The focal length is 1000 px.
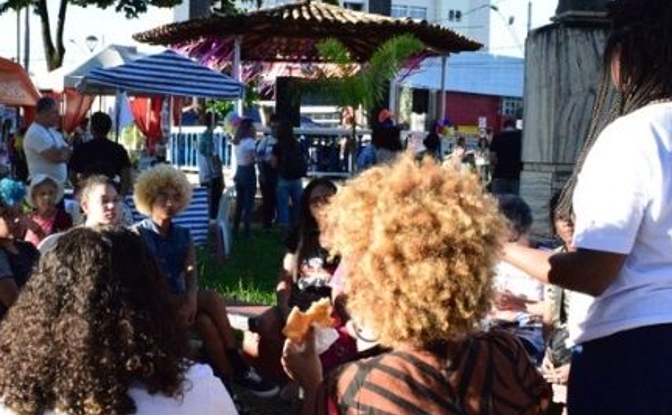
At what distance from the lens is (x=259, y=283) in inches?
337

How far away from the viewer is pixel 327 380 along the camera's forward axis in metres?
2.13

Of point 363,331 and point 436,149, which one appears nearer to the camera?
point 363,331

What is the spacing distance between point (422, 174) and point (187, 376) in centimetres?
67

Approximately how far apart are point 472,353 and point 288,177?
459 inches

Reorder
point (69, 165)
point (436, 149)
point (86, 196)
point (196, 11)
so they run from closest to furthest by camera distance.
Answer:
point (86, 196) < point (69, 165) < point (436, 149) < point (196, 11)

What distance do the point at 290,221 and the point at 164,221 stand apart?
8.89m

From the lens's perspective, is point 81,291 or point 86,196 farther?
point 86,196

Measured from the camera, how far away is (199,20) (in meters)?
16.6

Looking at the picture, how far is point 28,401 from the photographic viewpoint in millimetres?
1976

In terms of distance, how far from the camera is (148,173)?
5.27 metres

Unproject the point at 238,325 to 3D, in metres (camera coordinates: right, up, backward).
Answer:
(-0.49, -0.59, -4.98)

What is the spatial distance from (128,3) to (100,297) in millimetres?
28002

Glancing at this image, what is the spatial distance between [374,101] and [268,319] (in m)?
11.6

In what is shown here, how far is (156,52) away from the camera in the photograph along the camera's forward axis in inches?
481

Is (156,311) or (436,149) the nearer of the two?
(156,311)

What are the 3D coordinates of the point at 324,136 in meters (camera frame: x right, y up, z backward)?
(-0.28, 1.66, -23.22)

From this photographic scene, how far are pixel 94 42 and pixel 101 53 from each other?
19.6m

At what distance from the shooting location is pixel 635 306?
7.12ft

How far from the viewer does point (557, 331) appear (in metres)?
3.98

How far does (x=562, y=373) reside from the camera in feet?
11.7

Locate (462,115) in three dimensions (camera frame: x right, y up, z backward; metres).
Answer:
(7.24, 5.27, -58.32)

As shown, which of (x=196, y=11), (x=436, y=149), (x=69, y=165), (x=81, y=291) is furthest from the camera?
(x=196, y=11)
